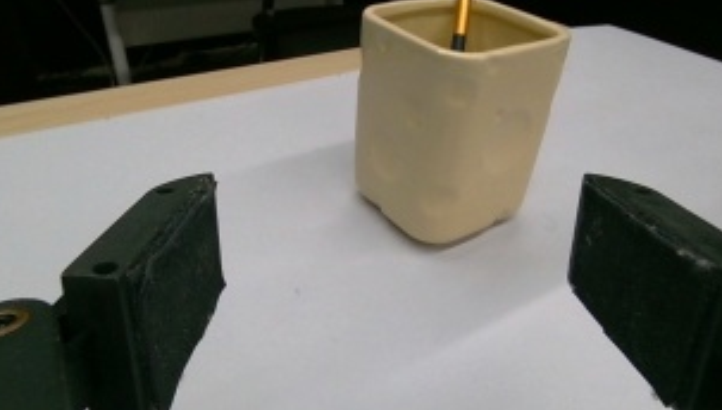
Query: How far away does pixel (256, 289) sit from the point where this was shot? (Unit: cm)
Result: The camera is 25.2 cm from pixel (256, 289).
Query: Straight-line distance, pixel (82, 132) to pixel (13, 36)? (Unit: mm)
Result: The distance is about 1477 mm.
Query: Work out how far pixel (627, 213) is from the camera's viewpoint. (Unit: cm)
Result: About 9.0 cm.
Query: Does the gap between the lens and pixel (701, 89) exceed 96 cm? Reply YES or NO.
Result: NO
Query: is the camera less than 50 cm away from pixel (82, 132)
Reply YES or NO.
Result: YES
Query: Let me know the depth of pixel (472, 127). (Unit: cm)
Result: 23.4 cm from the camera.
